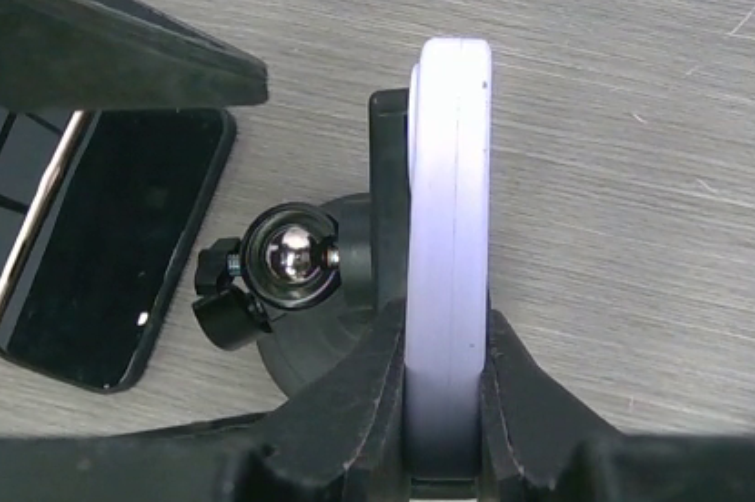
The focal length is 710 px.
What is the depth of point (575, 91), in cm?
36.4
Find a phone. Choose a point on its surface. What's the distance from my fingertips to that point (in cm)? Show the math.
Where the fingertips would meet: pixel (442, 322), depth: about 14.9 cm
Phone: pixel (82, 313), depth: about 33.5 cm
Forward = object depth - fingertip depth = 33.5 - 14.9 = 18.6 cm
Right of the fingertips: about -17.4 cm
Down from the fingertips: about 1.9 cm
Straight-line distance = sqrt(forward^2 + right^2 + down^2) = sqrt(18.6^2 + (-17.4)^2 + 1.9^2) = 25.5 cm
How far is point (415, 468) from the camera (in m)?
0.108
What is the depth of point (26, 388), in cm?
33.8
